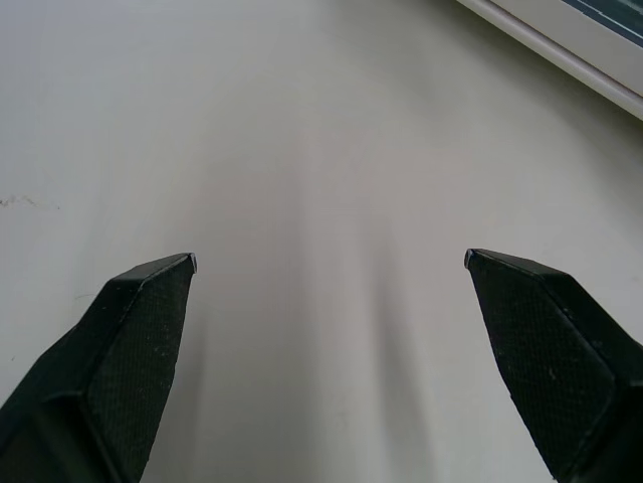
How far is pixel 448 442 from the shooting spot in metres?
0.14

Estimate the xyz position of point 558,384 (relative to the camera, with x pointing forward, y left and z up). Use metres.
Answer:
(0.066, -0.041, -0.025)

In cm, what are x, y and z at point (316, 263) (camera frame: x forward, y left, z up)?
(17.8, -0.1, -1.1)

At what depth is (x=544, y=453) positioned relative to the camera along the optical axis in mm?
69

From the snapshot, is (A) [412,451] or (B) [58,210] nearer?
(A) [412,451]

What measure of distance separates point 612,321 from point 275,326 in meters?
0.12

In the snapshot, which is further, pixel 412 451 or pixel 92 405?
pixel 412 451

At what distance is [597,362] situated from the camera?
0.06 m

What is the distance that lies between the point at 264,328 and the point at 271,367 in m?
0.02

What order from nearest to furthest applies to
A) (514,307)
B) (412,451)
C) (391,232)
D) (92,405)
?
(92,405), (514,307), (412,451), (391,232)

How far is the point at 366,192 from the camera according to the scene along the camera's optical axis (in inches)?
7.68

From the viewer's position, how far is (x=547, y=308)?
6.9 centimetres

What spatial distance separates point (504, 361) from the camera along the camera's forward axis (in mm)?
83

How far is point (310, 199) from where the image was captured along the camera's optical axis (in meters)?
0.20

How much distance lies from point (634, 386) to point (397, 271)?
0.391 feet

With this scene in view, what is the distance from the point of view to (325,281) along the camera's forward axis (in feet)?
0.57

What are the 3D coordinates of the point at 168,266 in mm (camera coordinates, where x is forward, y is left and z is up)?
(84, 31, -6)

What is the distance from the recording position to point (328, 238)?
0.18 meters

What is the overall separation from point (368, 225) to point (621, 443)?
136 millimetres

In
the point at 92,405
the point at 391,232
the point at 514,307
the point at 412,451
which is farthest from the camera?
the point at 391,232

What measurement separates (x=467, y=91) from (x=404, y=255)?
11.4 cm

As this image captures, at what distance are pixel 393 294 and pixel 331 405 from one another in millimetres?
51

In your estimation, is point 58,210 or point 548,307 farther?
point 58,210
